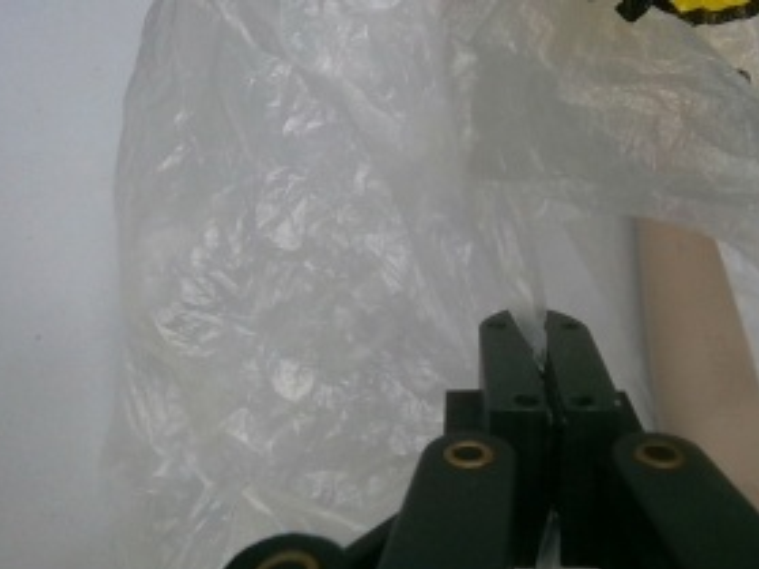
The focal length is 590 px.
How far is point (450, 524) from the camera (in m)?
0.06
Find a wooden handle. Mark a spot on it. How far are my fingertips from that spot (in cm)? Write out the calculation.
Where the fingertips would meet: at (518, 366), depth: about 11.4 cm
Wooden handle: at (708, 382), depth: about 12.1 cm
Forward = object depth - fingertip depth = 12.1 - 11.4 = 0.7 cm
Right of the fingertips: about 4.0 cm
Down from the fingertips: about 0.4 cm
Total distance = sqrt(forward^2 + right^2 + down^2) = sqrt(0.7^2 + 4.0^2 + 0.4^2) = 4.1 cm
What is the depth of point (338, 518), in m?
0.10
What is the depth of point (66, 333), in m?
0.13
